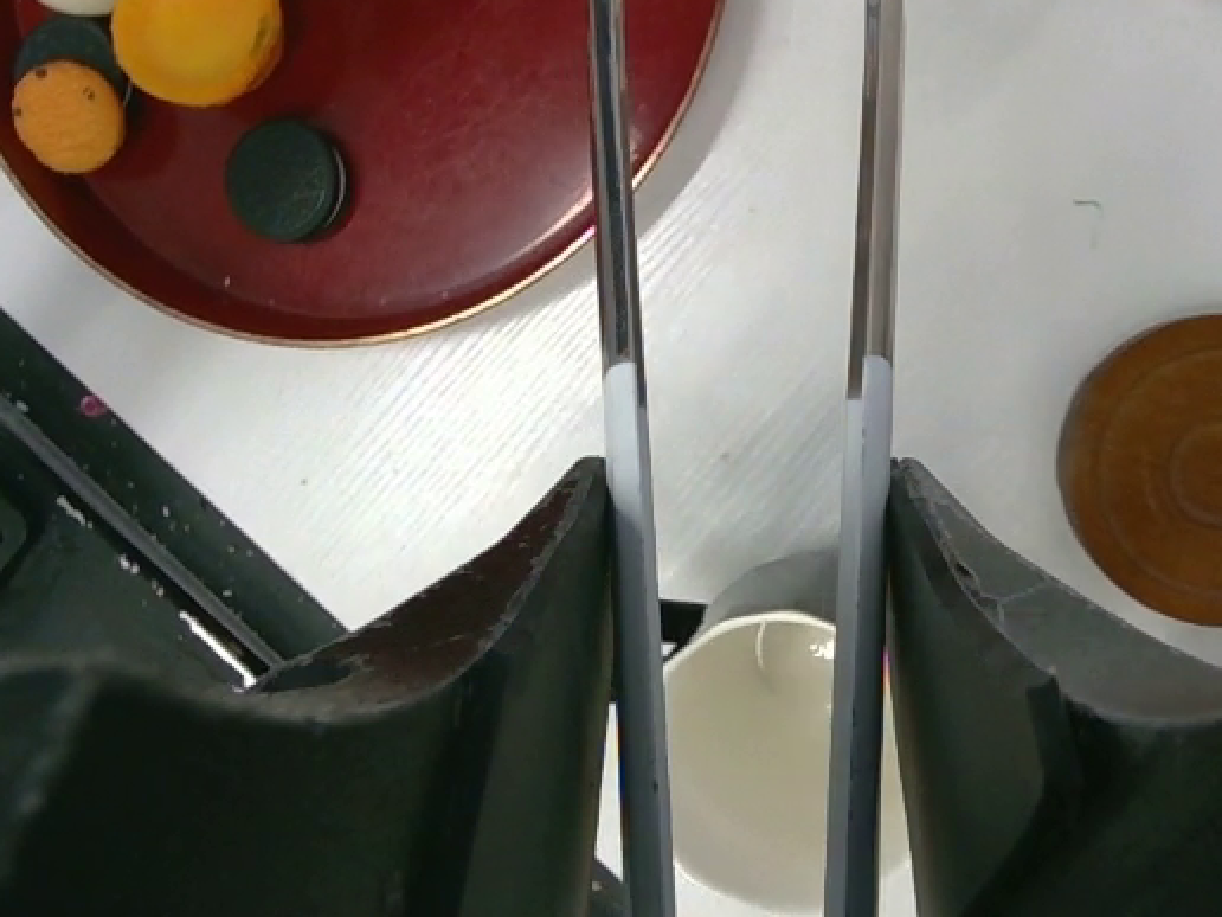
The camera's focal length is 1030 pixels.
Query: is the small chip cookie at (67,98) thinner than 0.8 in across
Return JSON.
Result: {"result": false}
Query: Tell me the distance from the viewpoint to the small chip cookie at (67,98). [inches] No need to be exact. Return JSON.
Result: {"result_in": 15}
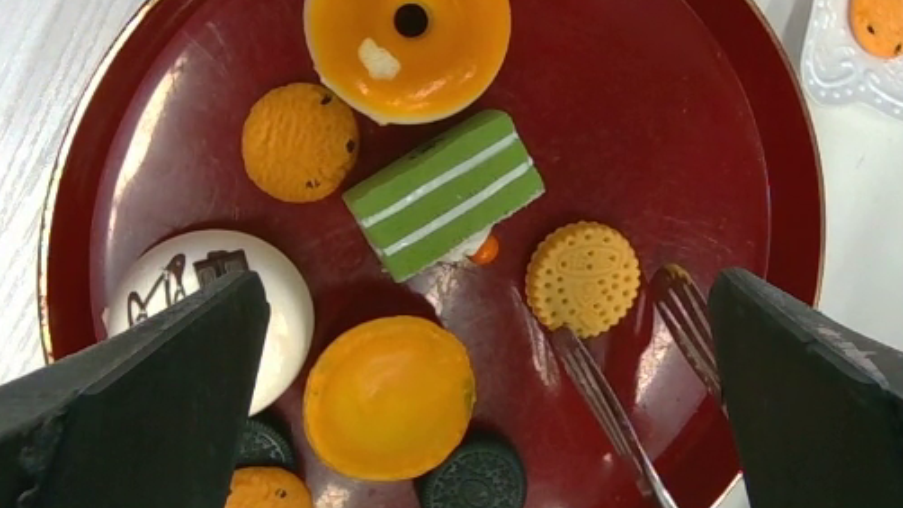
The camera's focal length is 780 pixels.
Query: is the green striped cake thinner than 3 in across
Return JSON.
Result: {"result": true}
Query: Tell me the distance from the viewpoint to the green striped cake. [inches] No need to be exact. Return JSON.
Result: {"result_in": 11}
